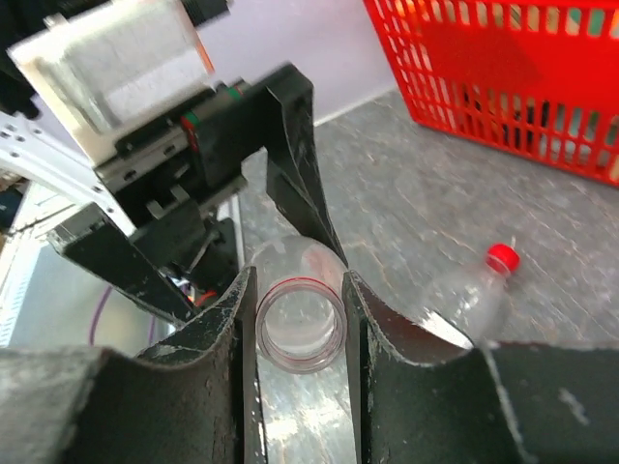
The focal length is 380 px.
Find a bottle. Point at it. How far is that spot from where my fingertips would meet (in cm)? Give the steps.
Where the fingertips would meet: pixel (302, 278), depth ≈ 14.9 cm
Bottle: pixel (460, 302), depth ≈ 36.1 cm
Ahead = object depth - fingertip depth = 36.1 - 14.9 = 21.2 cm
Right of the fingertips ≈ 14.9 cm
Down from the fingertips ≈ 4.8 cm
Straight-line distance = √(ahead² + right² + down²) = √(21.2² + 14.9² + 4.8²) = 26.4 cm
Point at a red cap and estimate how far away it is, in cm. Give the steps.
Position in the image: (501, 258)
Edges: (496, 271), (508, 246)
Size in pixels = √((508 - 496)² + (271 - 246)²) = 28 px
True size ≈ 2.7 cm
Depth = focal length · true size / size in pixels = 380 · 2.7 / 28 = 36.6 cm
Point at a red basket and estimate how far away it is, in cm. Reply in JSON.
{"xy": [516, 77], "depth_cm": 37.5}
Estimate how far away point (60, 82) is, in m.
0.11
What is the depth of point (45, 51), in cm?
10.2
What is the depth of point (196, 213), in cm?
21.3
